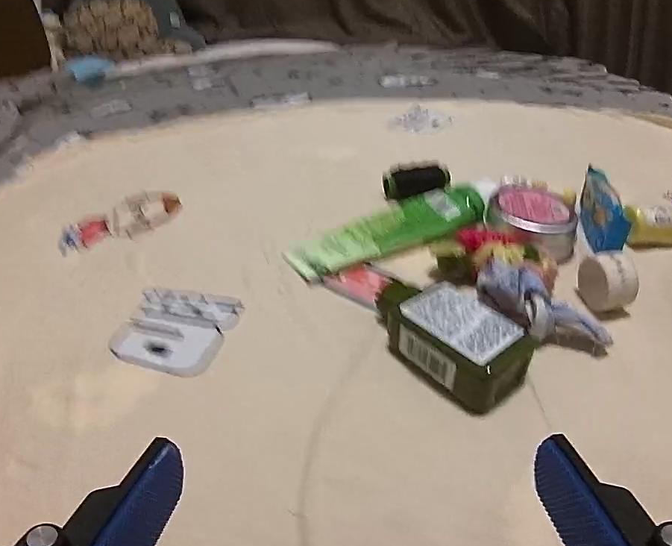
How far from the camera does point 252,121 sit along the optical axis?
0.591 meters

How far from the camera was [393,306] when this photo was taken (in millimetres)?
220

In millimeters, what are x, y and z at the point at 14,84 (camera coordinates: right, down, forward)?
(-851, -518, 924)

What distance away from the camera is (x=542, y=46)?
1.361m

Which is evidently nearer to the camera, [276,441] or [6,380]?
[276,441]

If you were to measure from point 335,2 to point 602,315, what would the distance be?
59.85 inches

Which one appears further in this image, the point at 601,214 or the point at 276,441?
the point at 601,214

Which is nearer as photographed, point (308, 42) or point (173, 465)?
point (173, 465)

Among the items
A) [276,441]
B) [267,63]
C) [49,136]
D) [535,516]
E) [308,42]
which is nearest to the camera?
[535,516]

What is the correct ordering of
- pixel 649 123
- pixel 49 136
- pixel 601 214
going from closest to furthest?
1. pixel 601 214
2. pixel 649 123
3. pixel 49 136

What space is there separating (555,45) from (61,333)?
5.910 feet

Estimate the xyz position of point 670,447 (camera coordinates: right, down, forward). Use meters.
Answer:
(0.153, 0.077, 0.159)

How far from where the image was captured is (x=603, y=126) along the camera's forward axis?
0.550m

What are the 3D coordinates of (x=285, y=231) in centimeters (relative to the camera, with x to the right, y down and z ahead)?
(-3.7, -3.1, 33.8)

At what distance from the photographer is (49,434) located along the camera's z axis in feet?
0.627

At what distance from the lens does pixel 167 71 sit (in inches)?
47.13

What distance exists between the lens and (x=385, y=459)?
0.175m

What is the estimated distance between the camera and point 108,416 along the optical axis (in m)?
0.199

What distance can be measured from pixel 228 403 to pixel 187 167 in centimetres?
34.7

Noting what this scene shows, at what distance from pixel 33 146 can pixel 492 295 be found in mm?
820

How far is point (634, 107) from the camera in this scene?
64.4 centimetres

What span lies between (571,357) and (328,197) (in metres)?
0.237

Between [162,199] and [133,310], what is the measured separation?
0.181 meters
